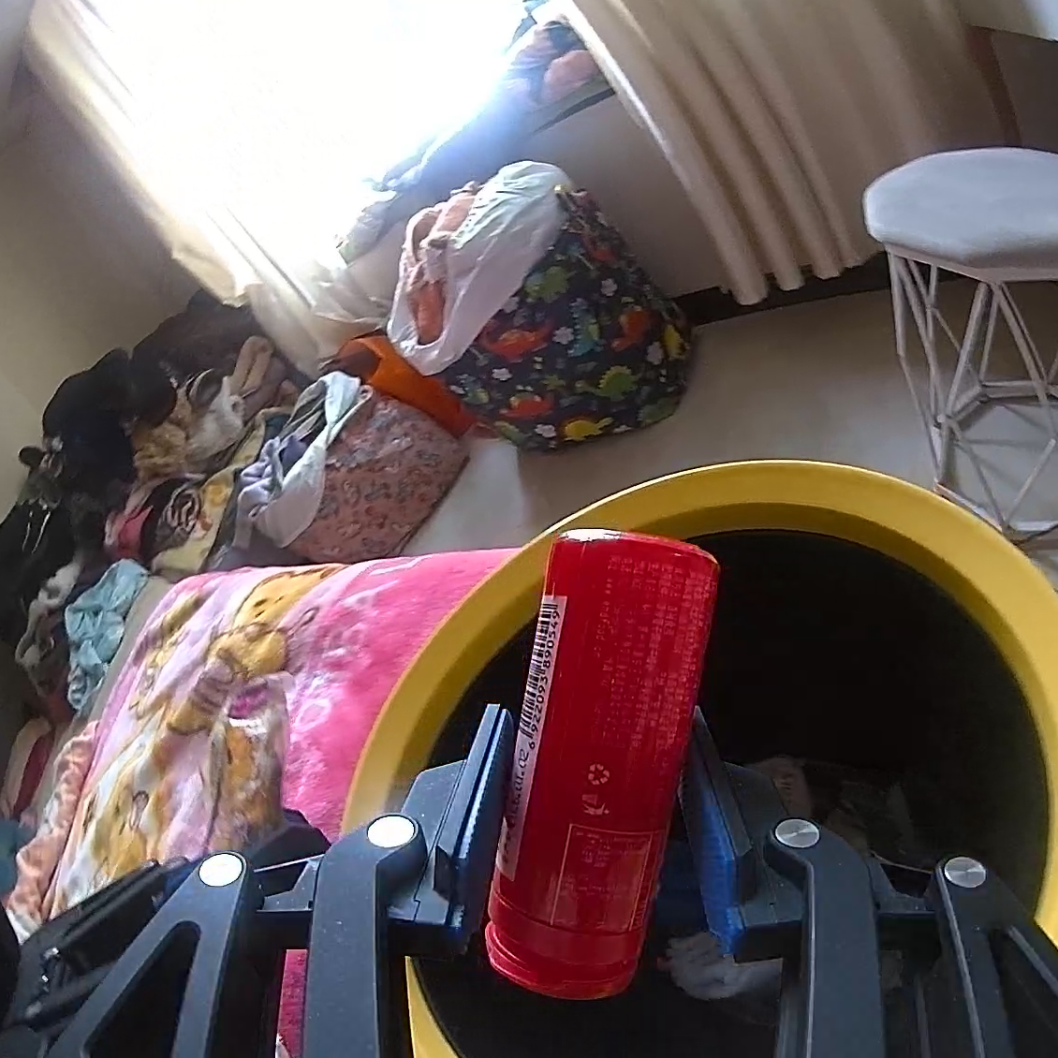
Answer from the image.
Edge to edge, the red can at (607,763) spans 31 millimetres.
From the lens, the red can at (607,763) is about 96 millimetres away.
